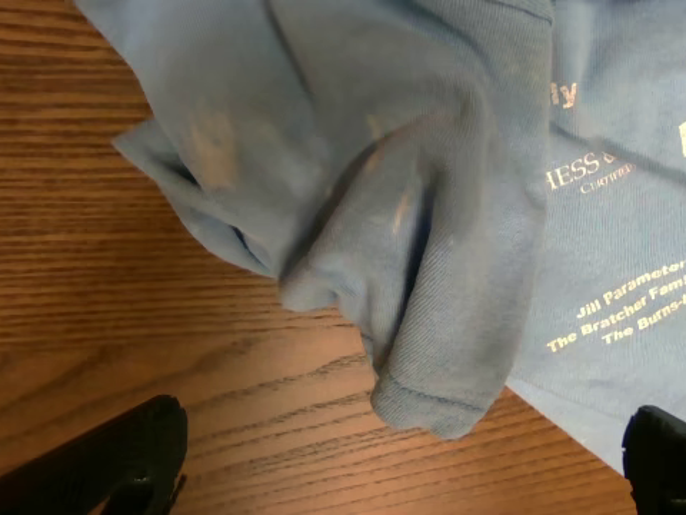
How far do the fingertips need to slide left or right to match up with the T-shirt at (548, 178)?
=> 46 millimeters to the right.
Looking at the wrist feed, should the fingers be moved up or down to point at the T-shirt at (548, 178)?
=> Up.
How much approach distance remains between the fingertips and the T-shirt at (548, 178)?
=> 76 millimeters.
